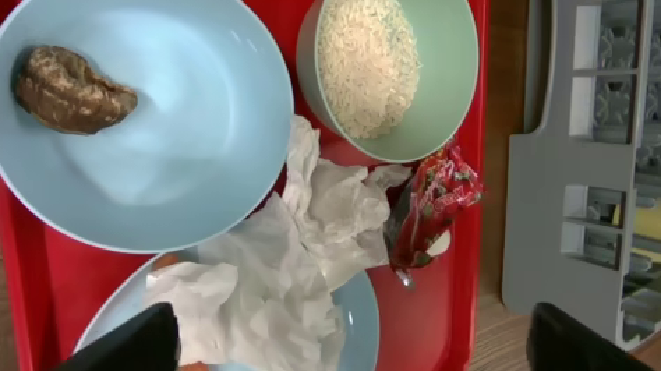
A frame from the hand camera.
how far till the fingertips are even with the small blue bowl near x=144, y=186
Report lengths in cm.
roughly 12.9 cm
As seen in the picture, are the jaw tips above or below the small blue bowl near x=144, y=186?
below
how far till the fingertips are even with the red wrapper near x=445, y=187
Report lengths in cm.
roughly 23.2 cm
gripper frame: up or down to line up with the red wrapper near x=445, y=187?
down
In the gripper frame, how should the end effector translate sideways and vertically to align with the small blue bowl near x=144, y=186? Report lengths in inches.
left 4.2 in / down 1.5 in
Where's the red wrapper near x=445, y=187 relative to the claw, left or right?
right
